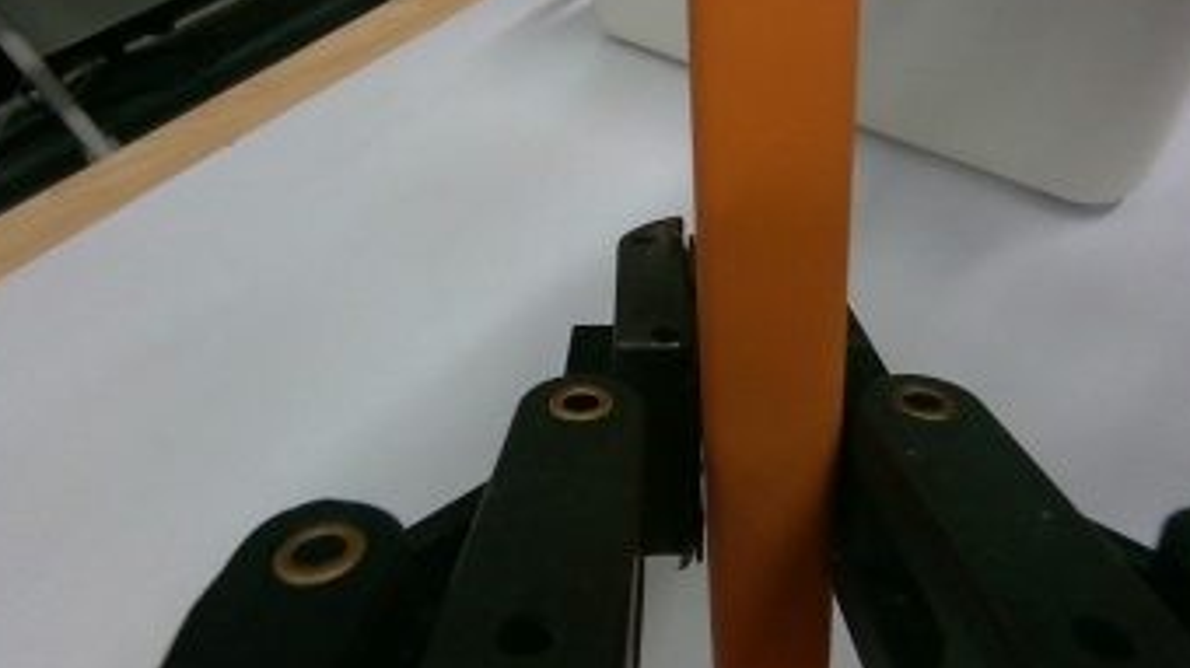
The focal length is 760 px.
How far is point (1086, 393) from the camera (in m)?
0.225
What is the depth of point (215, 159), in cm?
37.7
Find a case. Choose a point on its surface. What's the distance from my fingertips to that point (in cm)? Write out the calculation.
Where the fingertips would meet: pixel (706, 303), depth ≈ 11.2 cm
Case: pixel (771, 103), depth ≈ 6.5 cm
Forward = object depth − fingertip depth = 6.5 − 11.2 = -4.7 cm
Right of the fingertips ≈ 0.1 cm
Down from the fingertips ≈ -2.0 cm
Distance = √(forward² + right² + down²) = √((-4.7)² + 0.1² + (-2.0)²) = 5.1 cm
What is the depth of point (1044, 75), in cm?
24.3
